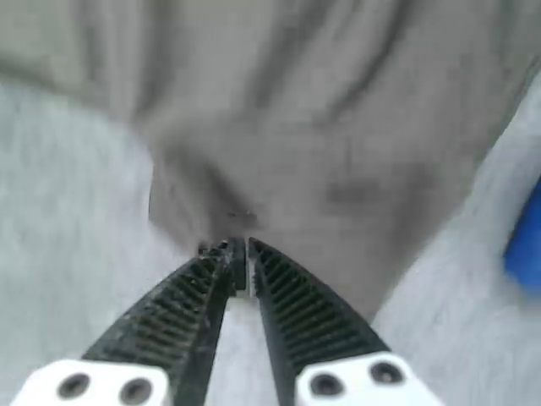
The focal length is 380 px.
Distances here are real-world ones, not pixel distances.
The estimated distance from the spot at pixel [428, 326] to the spot at pixel [71, 305] is 0.178m.
In the depth comparison of the spot at pixel [43, 250] and the spot at pixel [95, 67], the closer one is the spot at pixel [95, 67].
Straight-line distance, the spot at pixel [345, 135] to the spot at pixel [95, 67]: 0.107m.
Measured from the camera, the spot at pixel [428, 326] is 0.193m away.
The distance from the camera to the spot at pixel [71, 305] comes out to 0.190m.
The depth of the spot at pixel [92, 194] is 0.173m.
Seen from the camera, the spot at pixel [75, 154] lies at a depth of 0.168m.
